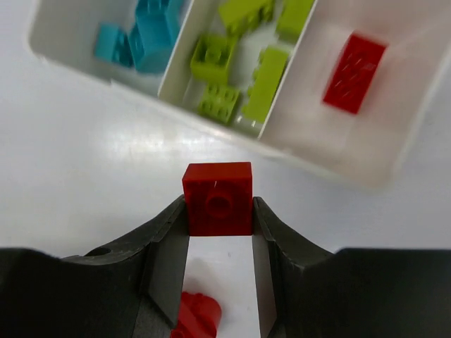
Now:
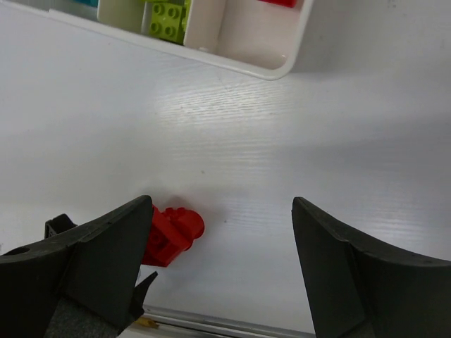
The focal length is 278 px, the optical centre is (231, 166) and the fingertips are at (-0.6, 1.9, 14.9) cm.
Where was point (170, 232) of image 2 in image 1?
[191, 324]
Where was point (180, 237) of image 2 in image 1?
[203, 330]
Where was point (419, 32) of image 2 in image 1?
out of view
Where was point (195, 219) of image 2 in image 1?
[216, 309]
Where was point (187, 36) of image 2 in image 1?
[262, 131]
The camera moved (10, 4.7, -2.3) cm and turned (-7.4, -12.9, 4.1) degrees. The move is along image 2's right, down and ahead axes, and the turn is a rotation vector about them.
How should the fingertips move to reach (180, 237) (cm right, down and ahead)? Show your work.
Same point in image 1: (203, 330)
Lens distortion: small
Without the rotation = (203, 330) rotated by (7.4, 12.9, -4.1) degrees = (276, 285)
Shift in x = 276 - 180 = 96 px
Pixels from centre = 276 - 231 = 45 px
Depth = (focal length × move right - pixels from centre × move ahead) / shift = (278 × 10 - 45 × (-2.3)) / 96 = (2780 - (-103.5)) / 96 = 2883.5 / 96 = 30.0 cm
Right of the camera = (x - centre x) × depth / focal length = (180 - 231) × 30.0 / 278 = -5.5 cm
Down from the camera = (y - centre y) × depth / focal length = (237 - 166) × 30.0 / 278 = 7.7 cm
From the fingertips = (right, down, depth) - fingertips = (-5.5, 7.7, 30.0) - (-0.6, 1.9, 14.9) = (-4.9, 5.8, 15.1) cm
If I closed now, would that point be between the fingertips? no
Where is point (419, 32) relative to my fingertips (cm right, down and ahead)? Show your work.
Same point in image 1: out of view, so can't triangulate
Depth ≈ 21.9 cm
Right of the camera ≈ 15.0 cm
Down from the camera ≈ -10.8 cm
From the fingertips = (right, down, depth) - fingertips = (15.0, -10.8, 21.9) - (-0.6, 1.9, 14.9) = (15.6, -12.7, 7.0) cm
If I closed now, would that point be between the fingertips? no
